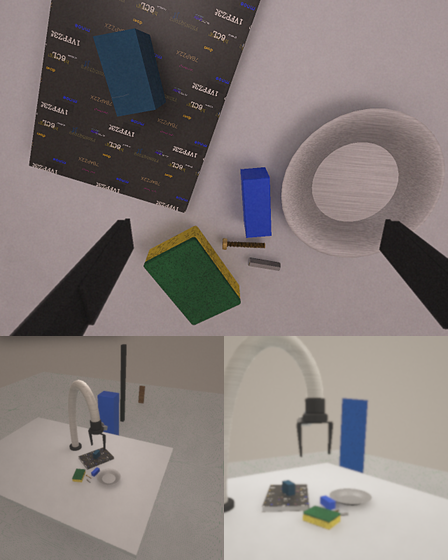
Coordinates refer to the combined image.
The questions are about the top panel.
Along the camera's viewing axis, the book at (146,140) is 0.24 m out.
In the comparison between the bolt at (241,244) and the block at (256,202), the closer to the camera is the block.
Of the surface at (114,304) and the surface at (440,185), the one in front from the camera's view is the surface at (440,185).
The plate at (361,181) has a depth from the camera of 0.27 m.
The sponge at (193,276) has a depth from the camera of 0.28 m.
